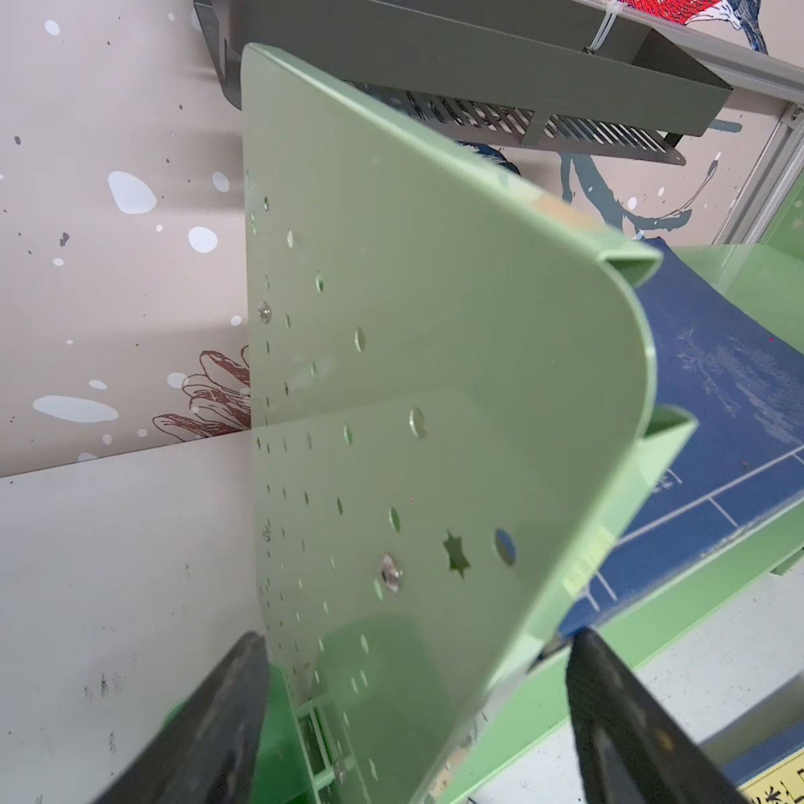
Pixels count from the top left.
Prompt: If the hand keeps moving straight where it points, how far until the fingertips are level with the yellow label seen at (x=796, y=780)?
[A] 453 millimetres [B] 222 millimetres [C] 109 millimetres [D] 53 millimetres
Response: C

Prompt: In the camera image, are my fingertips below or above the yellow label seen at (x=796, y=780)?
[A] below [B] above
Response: B

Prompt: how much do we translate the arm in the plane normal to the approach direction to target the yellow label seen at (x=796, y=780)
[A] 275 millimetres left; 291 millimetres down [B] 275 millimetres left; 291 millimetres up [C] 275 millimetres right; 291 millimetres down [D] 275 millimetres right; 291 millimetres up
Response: C

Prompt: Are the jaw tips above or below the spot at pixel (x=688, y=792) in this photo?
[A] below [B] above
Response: B

